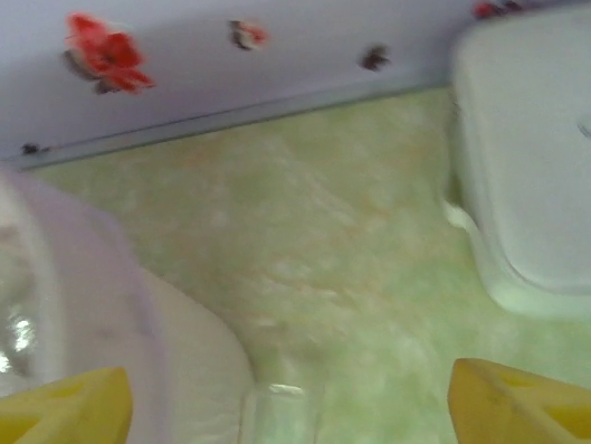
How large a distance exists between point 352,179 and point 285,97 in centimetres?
14.7

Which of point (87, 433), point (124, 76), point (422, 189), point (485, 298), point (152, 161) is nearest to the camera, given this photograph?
point (87, 433)

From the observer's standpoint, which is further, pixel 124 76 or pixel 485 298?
pixel 124 76

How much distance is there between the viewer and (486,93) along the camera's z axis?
1.223ft

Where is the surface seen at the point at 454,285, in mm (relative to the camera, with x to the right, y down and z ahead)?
(149, 60, 414)

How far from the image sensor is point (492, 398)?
7.7 cm

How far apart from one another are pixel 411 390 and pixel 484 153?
0.702ft

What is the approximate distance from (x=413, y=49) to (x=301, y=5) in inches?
5.72

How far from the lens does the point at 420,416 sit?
38.3cm

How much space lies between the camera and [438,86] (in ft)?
1.628

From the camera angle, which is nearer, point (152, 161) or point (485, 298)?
point (485, 298)

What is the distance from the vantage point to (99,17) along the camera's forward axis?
0.412 m

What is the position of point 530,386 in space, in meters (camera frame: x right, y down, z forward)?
(0.041, 0.029, 0.078)

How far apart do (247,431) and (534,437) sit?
1.173 ft

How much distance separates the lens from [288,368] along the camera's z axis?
0.419 metres

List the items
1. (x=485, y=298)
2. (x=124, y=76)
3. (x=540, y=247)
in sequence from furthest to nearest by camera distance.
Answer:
(x=124, y=76), (x=485, y=298), (x=540, y=247)

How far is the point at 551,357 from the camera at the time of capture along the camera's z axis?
1.241ft

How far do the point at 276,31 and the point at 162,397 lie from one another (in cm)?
37.4

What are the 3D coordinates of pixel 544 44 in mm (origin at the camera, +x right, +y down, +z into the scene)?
(216, -154, 378)

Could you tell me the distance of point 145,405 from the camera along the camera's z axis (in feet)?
0.627

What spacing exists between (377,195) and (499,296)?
0.153m

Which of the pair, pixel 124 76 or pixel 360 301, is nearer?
pixel 360 301

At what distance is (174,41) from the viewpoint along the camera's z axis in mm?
449
